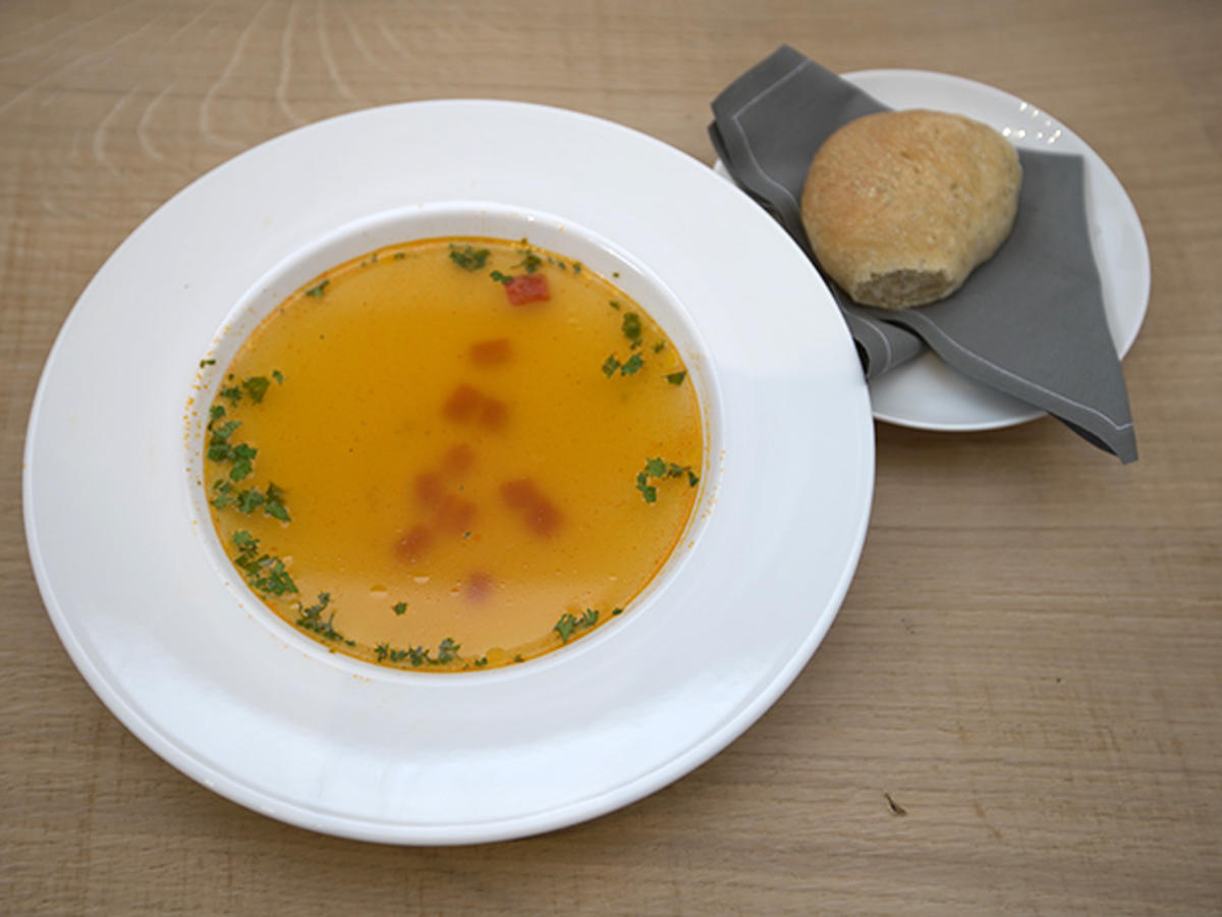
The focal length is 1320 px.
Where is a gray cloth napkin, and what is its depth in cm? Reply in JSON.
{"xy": [995, 306], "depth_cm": 47.2}
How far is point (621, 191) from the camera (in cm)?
45.7
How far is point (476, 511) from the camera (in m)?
0.434
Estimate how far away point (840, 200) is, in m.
0.467
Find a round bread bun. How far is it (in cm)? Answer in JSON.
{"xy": [909, 204], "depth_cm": 45.9}
